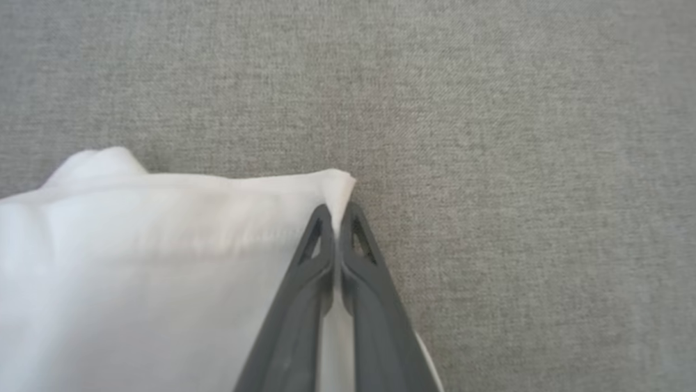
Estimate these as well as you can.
Q: Quick one: depth of the surface at (630, 231)?
Options: 18.9 cm | 10.7 cm
A: 10.7 cm
Q: Camera-to-surface at (509, 319) range?
Options: 10.0 cm | 16.3 cm
A: 10.0 cm
Q: The surface at (630, 231) to the surface at (434, 81), how far?
Options: 8.0 cm | 11.4 cm
A: 8.0 cm
Q: For this image, determine the depth of the surface at (582, 182).
Options: 10.9 cm | 5.9 cm
A: 10.9 cm
Q: What is the direct line distance between the surface at (509, 319) and the surface at (550, 216)?
Options: 6.2 cm | 3.5 cm
A: 3.5 cm
